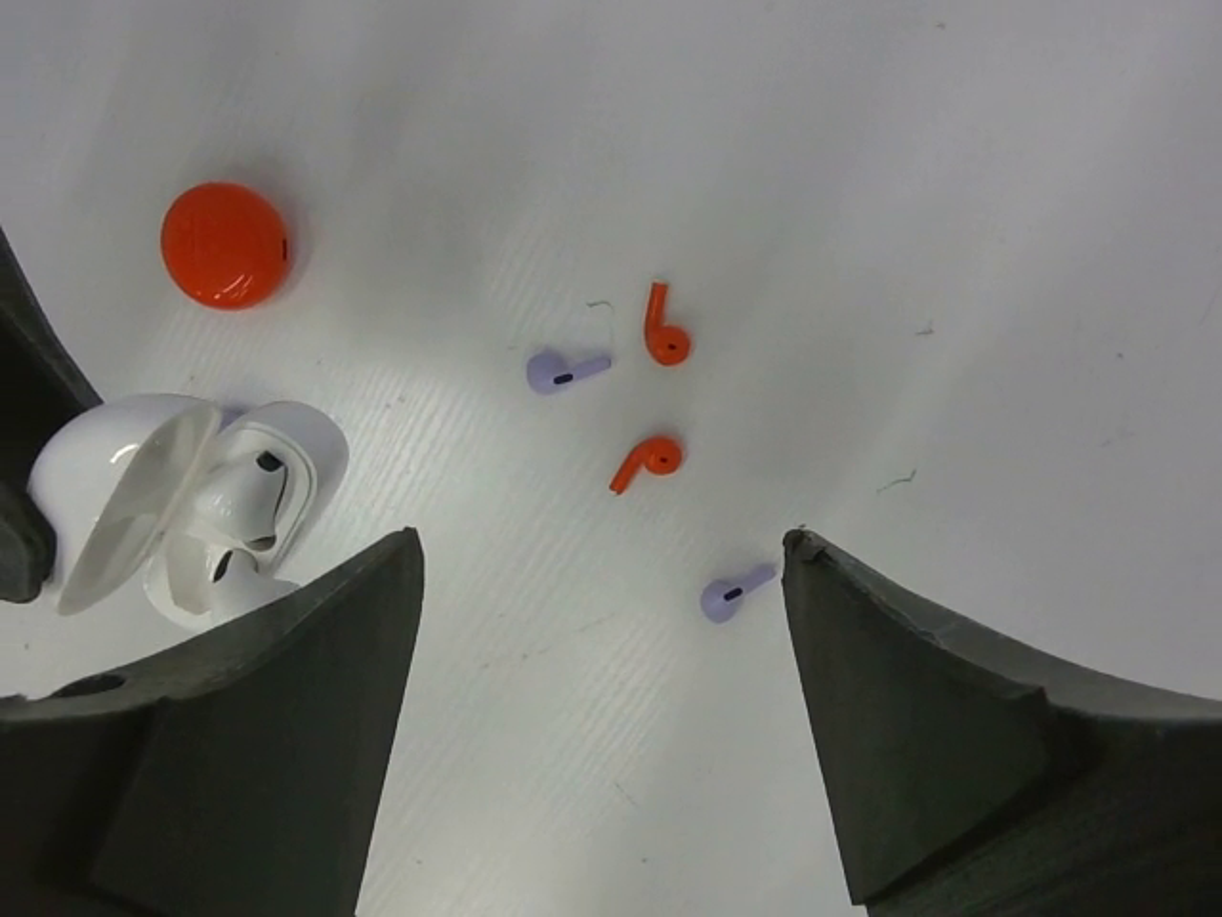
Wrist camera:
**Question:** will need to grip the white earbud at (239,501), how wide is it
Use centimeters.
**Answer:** Approximately 1.2 cm.

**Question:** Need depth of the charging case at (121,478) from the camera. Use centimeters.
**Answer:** Roughly 11.5 cm from the viewpoint.

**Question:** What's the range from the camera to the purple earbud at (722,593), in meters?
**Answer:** It's about 0.295 m away.

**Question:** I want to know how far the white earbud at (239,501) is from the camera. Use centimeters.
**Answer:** The depth is 12.3 cm.

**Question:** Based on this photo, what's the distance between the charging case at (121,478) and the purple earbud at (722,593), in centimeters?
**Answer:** Straight line: 22.2 cm.

